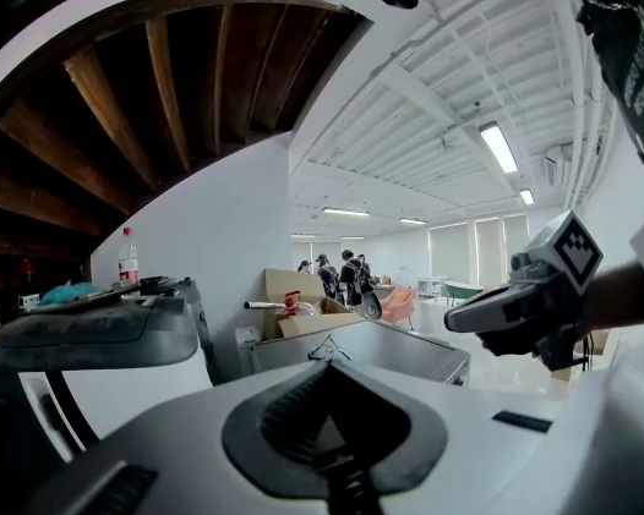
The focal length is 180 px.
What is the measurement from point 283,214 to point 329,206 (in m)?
3.03

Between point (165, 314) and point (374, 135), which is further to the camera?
point (374, 135)

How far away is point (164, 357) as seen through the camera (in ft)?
0.87

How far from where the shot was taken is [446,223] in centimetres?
566.3

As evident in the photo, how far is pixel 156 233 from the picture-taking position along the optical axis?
45.24 inches

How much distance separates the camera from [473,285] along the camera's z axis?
193.13 inches

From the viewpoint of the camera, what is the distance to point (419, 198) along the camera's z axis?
13.242ft

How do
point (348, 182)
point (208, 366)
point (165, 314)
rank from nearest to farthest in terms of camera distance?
point (165, 314), point (208, 366), point (348, 182)

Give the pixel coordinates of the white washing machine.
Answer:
(116, 390)

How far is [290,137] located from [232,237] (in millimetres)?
1192

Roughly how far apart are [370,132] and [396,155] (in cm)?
69.9

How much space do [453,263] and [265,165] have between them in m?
6.41

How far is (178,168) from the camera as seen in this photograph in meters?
1.13

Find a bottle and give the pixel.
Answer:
(129, 257)

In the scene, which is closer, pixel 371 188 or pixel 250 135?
pixel 250 135

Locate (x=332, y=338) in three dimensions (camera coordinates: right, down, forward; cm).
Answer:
(4.2, 32.8, 70.4)

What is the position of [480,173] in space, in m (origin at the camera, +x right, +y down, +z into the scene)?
(2.791, -1.563, 2.541)

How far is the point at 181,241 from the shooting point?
4.135 feet

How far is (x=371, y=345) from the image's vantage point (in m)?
0.61
